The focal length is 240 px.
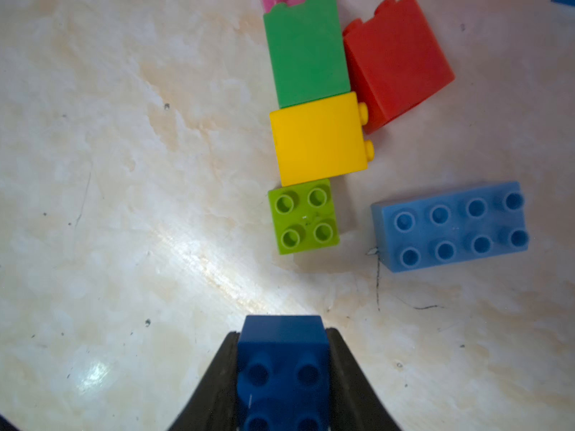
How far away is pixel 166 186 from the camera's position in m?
0.145

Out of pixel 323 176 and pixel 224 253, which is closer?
pixel 323 176

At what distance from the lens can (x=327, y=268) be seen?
144mm

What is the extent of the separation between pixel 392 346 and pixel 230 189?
0.129m

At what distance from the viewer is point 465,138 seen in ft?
0.433

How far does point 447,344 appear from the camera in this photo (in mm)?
144

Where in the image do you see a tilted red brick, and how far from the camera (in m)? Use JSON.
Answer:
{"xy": [395, 64], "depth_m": 0.102}

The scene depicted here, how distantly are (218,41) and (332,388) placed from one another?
0.164 metres

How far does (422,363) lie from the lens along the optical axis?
0.146 metres

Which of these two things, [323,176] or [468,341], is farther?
[468,341]

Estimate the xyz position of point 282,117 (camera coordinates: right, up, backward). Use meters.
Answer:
(-0.003, 0.042, -0.108)

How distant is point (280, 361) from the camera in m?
0.081

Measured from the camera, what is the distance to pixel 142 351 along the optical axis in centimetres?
15.6

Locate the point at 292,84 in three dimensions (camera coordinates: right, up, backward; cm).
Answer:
(0.2, 5.5, -10.6)

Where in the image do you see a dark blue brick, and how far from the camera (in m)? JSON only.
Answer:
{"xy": [283, 358], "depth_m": 0.081}

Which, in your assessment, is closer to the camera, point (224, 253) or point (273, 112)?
point (273, 112)

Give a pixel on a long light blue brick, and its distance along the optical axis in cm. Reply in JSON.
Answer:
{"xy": [451, 225], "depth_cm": 11.9}

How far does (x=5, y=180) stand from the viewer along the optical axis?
151 mm

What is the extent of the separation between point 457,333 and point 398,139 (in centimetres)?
10.9

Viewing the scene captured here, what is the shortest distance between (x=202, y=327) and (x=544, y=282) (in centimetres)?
19.8
